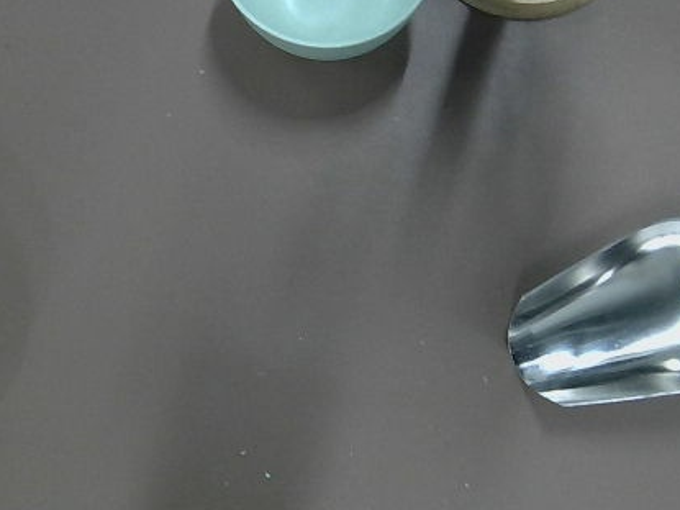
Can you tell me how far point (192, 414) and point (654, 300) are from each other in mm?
281

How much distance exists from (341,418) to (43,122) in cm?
27.2

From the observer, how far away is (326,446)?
0.449 meters

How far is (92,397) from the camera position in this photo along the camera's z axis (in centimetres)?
45.5

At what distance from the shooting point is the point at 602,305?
443 mm

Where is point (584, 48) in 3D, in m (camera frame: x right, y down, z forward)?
(0.162, -0.137, 0.508)

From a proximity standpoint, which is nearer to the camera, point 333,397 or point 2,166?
point 333,397

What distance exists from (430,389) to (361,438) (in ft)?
0.167

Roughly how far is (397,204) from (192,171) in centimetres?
13.3

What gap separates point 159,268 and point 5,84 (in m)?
0.165

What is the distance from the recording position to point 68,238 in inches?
18.85

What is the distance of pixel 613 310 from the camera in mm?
442

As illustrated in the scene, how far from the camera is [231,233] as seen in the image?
1.572 ft

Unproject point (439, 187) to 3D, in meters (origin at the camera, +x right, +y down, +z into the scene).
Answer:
(0.064, -0.043, 0.486)

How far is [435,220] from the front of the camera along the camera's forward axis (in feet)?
1.578

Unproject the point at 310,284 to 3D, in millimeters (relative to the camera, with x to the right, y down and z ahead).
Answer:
(-18, 18, 471)

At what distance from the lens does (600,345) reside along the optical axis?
0.442 metres

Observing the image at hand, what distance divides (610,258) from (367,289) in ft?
0.475

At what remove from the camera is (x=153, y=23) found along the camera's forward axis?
1.681 ft
